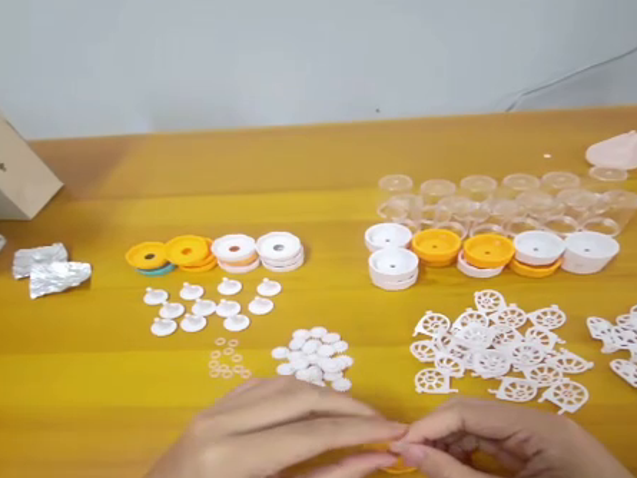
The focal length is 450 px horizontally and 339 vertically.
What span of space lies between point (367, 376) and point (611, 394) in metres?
0.139

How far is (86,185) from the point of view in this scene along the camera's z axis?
483 millimetres

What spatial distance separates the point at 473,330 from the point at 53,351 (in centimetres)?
28.5

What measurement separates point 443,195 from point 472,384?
19.5cm

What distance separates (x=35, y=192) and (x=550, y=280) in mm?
466

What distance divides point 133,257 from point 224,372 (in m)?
0.160

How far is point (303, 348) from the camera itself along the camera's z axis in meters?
0.281

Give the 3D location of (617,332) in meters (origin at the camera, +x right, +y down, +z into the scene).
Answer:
(0.187, 0.076, 0.269)

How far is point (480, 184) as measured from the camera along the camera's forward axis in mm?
369

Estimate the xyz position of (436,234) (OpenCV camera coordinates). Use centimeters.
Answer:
(8.7, -0.3, 33.8)

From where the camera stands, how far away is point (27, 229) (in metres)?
0.436

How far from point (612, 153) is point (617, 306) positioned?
23.1 cm

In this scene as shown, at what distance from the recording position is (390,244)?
341mm

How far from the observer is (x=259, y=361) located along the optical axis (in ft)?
0.910

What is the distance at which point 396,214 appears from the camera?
1.257ft

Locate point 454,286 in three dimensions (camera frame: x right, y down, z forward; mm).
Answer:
(99, 45, 322)

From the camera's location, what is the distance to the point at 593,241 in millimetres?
322

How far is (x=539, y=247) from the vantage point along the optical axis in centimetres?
32.4
